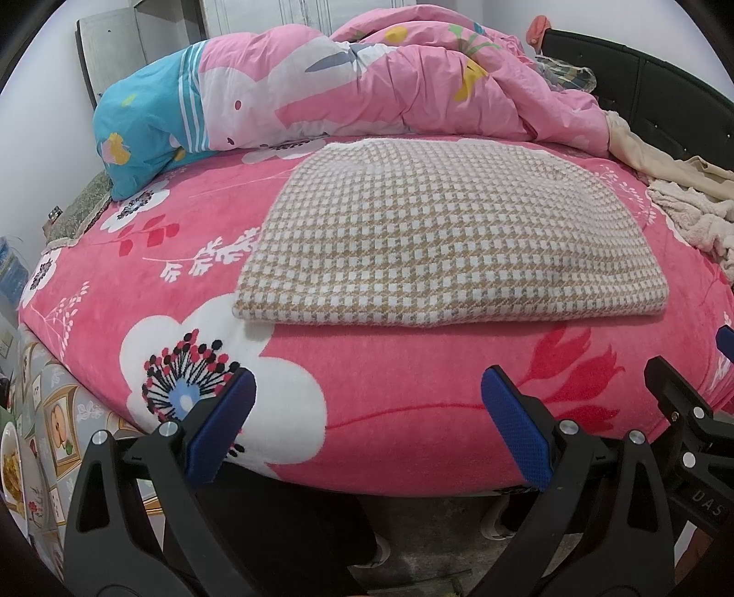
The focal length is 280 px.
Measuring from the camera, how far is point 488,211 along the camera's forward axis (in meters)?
0.229

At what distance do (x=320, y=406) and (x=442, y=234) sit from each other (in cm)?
17.0

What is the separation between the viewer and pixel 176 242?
0.347 metres

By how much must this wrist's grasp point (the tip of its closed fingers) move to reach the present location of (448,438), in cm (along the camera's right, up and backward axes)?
(5.7, -7.1, -4.8)

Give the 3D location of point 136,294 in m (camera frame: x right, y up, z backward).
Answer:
(-0.311, -0.003, -0.283)

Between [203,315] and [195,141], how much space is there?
1.686ft

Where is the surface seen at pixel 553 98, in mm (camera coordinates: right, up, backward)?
(395, 416, -397)

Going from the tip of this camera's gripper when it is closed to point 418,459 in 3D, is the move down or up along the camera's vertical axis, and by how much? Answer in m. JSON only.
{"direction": "down", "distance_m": 0.088}

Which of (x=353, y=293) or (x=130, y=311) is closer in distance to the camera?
(x=353, y=293)

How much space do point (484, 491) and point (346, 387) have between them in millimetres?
149

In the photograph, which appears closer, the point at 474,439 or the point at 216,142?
the point at 474,439

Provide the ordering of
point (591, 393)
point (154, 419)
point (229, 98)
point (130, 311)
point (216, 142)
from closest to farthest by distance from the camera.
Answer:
point (591, 393), point (154, 419), point (130, 311), point (229, 98), point (216, 142)

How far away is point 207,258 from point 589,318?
430 mm

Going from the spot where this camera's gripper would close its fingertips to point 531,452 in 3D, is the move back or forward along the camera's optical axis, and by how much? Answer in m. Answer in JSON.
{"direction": "back", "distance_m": 0.066}

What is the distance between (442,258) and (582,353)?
0.155 metres

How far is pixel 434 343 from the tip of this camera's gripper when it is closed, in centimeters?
10.1

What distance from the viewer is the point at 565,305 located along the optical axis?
0.666 feet

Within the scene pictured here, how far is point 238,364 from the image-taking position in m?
0.218

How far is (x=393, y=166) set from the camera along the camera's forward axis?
11.76 inches

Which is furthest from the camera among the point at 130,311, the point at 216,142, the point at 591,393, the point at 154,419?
the point at 216,142

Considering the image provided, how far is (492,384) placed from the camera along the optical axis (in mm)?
102

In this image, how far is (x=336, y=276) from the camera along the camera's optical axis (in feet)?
0.801

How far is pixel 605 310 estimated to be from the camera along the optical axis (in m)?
0.195

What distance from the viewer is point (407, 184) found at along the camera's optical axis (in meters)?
0.264

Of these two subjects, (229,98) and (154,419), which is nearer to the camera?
(154,419)

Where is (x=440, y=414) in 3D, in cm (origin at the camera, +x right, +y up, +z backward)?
(5.2, -8.8, -18.6)

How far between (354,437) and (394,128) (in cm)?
55.5
